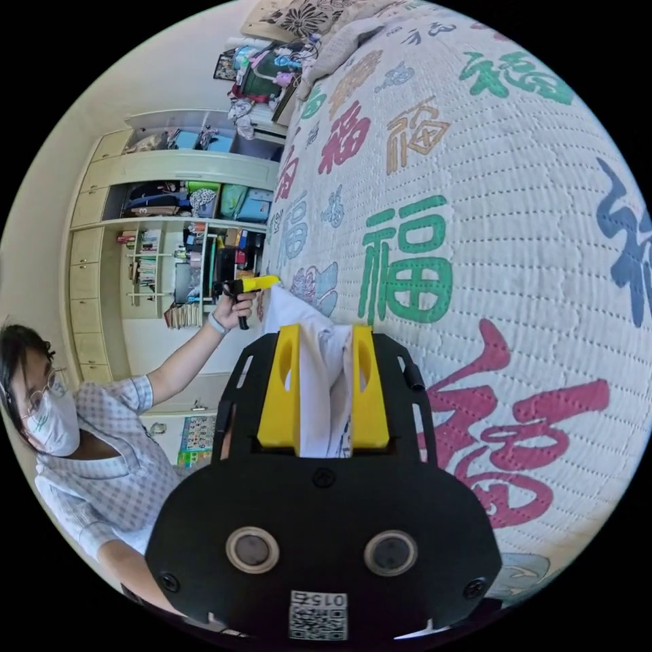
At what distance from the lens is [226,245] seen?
1.852m

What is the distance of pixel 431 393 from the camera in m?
0.111

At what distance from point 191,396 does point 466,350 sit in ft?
9.285

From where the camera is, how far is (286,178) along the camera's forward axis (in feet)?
1.390

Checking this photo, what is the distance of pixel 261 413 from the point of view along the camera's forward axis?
0.067 metres

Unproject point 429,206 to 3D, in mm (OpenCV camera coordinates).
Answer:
(73, -86, 103)

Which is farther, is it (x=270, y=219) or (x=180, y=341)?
(x=180, y=341)

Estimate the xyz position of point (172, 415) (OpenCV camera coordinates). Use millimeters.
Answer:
(-1696, 939, 1604)

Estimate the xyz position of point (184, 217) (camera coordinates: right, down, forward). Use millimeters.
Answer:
(-1482, -1206, 1475)

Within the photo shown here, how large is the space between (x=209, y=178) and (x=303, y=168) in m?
2.057

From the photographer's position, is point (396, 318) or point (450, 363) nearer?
point (450, 363)

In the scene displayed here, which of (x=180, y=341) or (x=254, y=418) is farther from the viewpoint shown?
(x=180, y=341)

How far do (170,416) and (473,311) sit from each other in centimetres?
253.1

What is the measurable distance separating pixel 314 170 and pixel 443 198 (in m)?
0.283

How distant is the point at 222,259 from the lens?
2.035m

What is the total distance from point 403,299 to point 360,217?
103mm

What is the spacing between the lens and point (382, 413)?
2.64 inches

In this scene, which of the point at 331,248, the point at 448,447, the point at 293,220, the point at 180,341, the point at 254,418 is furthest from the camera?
the point at 180,341

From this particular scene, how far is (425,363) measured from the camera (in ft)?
0.381

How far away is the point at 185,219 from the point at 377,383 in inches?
93.98

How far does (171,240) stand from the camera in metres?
1.797

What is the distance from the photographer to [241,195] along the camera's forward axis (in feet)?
5.604

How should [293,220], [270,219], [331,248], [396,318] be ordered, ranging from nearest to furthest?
1. [396,318]
2. [331,248]
3. [293,220]
4. [270,219]
